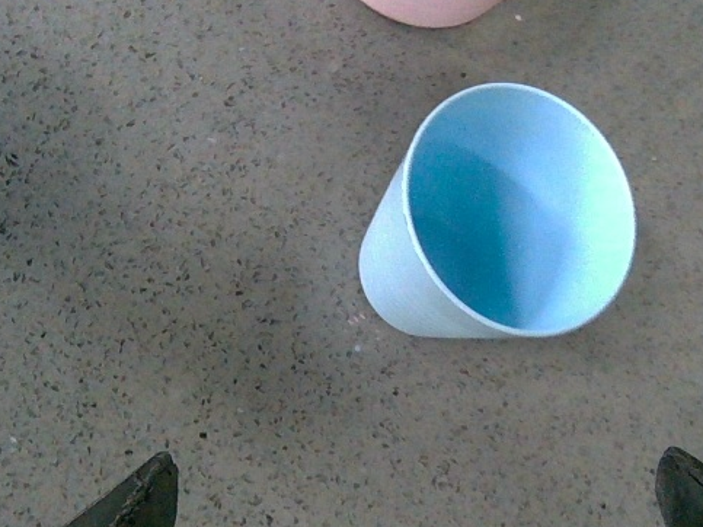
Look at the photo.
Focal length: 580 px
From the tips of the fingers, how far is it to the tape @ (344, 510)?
I can't spot any tape.
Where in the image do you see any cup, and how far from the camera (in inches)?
(403, 278), 7.0 inches
